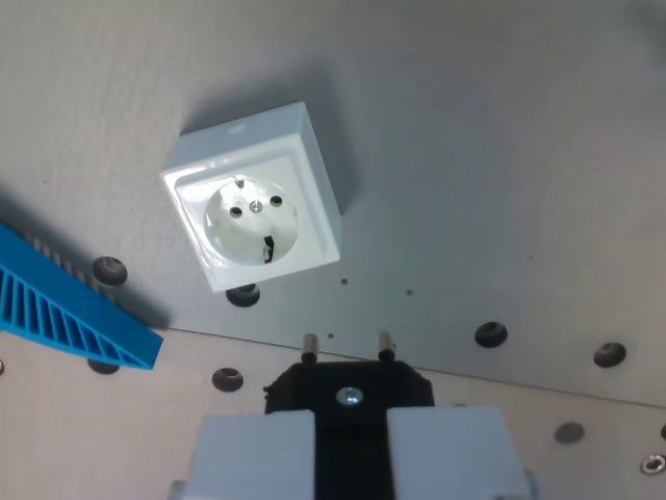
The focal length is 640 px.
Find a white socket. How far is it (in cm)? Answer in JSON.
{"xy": [248, 184], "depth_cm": 27.1}
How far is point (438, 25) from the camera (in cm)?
27.7
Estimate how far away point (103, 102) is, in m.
0.29
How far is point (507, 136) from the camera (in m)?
0.30
